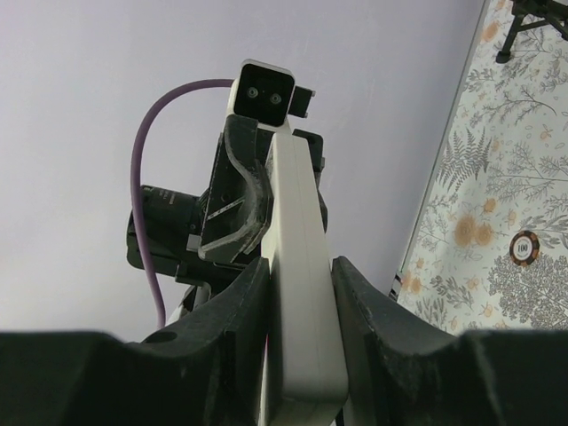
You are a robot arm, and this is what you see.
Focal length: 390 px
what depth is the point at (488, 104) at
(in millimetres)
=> About 525 mm
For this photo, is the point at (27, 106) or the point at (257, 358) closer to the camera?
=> The point at (257, 358)
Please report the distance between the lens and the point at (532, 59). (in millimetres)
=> About 456 mm
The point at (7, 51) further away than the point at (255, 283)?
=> Yes
